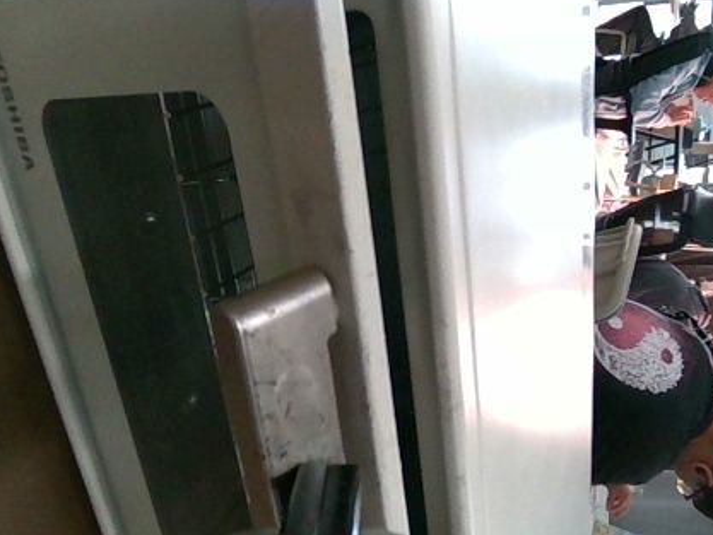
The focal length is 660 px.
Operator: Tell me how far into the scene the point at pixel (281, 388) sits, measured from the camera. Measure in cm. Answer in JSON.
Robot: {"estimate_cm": 15}
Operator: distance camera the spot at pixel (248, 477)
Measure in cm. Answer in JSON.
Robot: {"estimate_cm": 15}
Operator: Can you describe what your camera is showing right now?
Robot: A sideways close-up of a pale Toshiba appliance with a dark window and a metal gripper part in front of it, with people and chairs in a bright room at the right edge.
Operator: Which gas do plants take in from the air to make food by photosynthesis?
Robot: Carbon dioxide
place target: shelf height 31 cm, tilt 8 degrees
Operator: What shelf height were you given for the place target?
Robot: 31 cm
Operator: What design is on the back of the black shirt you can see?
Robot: It has a round, swirling yin-yang-like design in red and white.
